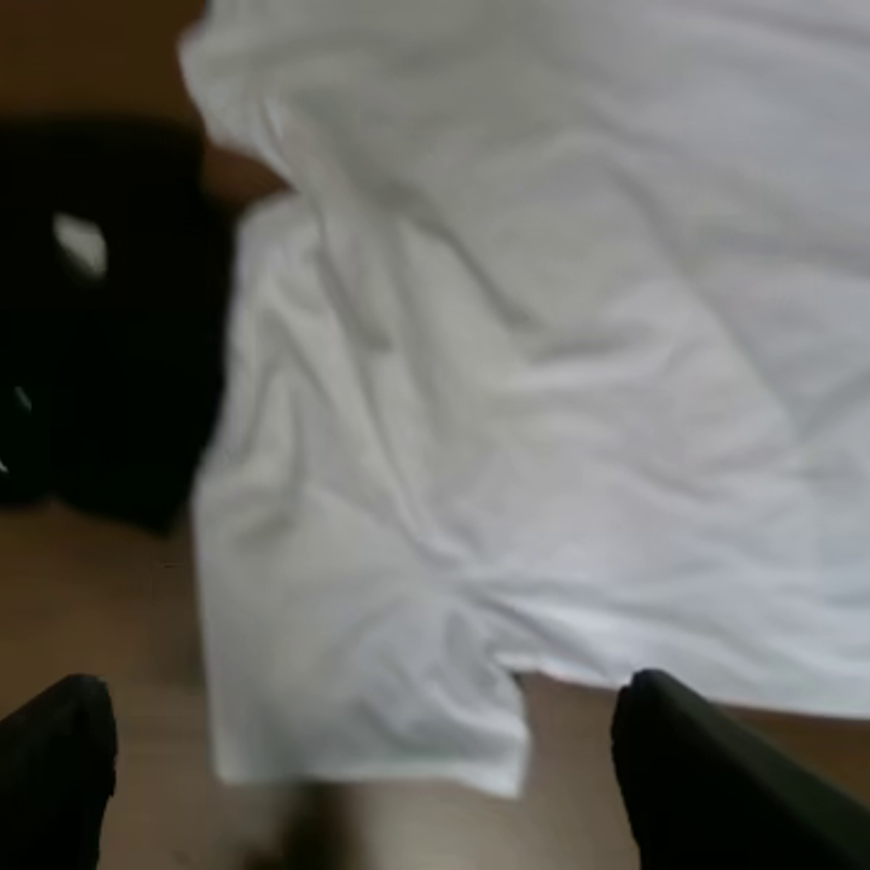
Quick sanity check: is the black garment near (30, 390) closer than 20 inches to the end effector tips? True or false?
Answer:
true
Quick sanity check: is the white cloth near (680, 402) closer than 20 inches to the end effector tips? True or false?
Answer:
true
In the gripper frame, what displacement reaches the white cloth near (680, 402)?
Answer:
right: 7.0 inches, then down: 4.2 inches, then forward: 13.2 inches
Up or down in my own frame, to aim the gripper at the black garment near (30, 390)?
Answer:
down
